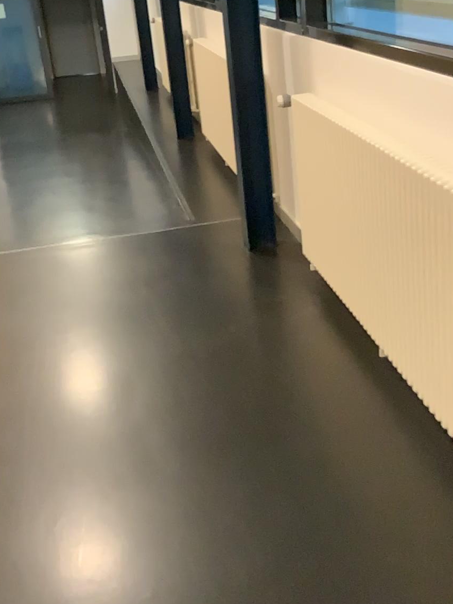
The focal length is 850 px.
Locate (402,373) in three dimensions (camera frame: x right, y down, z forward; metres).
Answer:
(0.59, 0.24, 2.85)

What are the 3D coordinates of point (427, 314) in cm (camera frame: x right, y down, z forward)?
(59, 4, 249)

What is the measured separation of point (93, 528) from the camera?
236 cm

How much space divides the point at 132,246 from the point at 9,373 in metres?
1.48

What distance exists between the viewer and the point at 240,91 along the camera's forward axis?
434cm

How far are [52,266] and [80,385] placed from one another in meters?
1.45

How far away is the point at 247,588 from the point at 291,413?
0.85 m

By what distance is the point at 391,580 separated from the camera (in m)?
2.04

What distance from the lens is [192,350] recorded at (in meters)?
3.37

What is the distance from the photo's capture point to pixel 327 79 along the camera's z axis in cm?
345

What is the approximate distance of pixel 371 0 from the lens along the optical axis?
3.96 metres

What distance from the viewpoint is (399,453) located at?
8.33 ft

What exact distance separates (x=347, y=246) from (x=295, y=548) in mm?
1371

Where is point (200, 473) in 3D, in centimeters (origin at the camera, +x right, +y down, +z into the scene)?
(-8, 51, 257)

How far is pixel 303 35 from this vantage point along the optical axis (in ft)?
12.4

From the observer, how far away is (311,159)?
11.9ft
